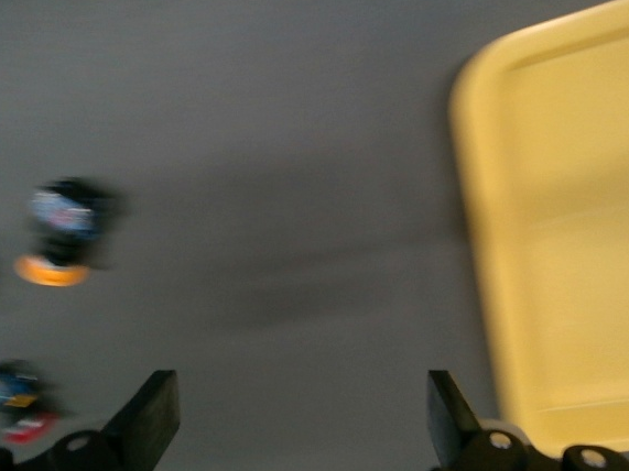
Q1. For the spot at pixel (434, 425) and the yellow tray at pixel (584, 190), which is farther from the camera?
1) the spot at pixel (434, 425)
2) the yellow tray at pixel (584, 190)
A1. 2

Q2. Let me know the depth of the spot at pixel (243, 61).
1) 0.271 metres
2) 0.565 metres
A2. 1

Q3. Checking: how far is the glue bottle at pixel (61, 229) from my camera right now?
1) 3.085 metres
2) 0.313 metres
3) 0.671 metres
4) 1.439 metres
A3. 2

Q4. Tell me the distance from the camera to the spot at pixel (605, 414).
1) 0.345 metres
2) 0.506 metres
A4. 1

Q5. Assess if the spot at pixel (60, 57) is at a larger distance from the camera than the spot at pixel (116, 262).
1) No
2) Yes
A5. 1

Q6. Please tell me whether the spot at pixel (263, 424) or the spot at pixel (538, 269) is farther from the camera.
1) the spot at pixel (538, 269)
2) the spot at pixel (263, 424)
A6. 2

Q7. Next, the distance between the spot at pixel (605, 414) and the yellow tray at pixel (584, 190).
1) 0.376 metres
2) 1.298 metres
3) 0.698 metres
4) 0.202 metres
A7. 4

